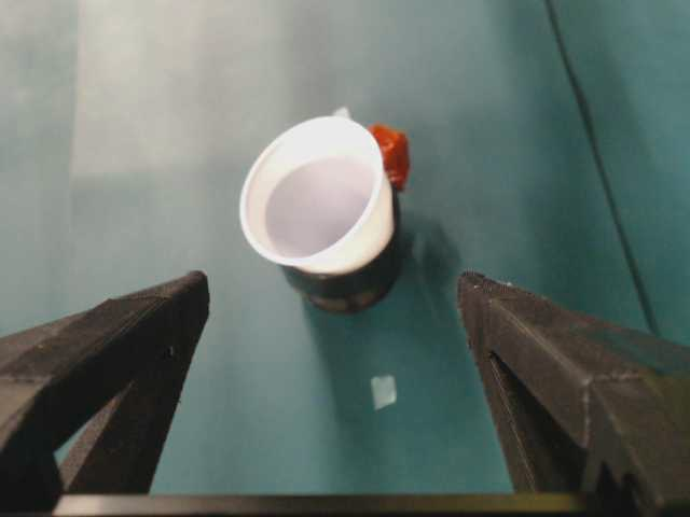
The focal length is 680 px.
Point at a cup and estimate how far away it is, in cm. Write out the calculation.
Location: (317, 201)
Opposite edges: (290, 128), (352, 310)
Apparent size = √((352 − 290)² + (310 − 128)²) = 192 px
Physical size ≈ 10.7 cm
Depth = focal length × physical size ÷ apparent size = 680 × 10.7 ÷ 192 = 37.9 cm
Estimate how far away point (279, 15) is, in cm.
48.5
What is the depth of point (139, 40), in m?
0.49
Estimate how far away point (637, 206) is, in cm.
39.7
